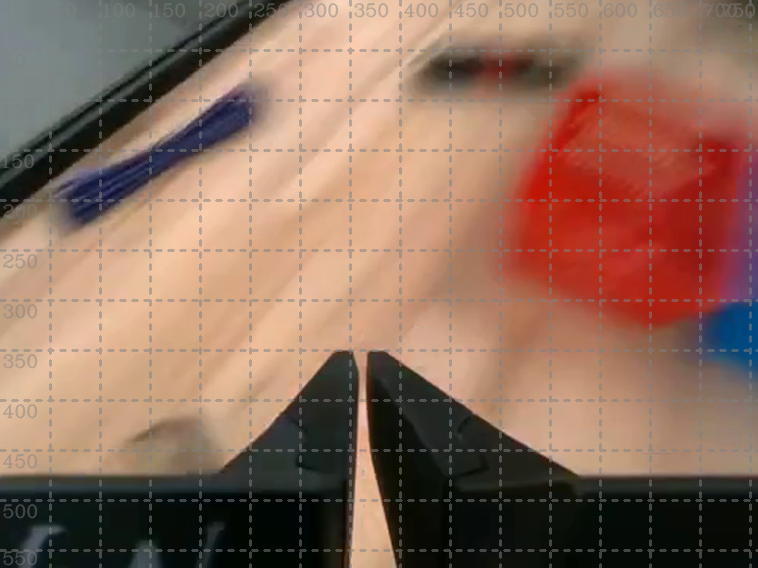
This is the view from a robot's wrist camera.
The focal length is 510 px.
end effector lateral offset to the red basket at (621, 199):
186 mm right
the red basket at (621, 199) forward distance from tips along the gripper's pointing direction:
232 mm
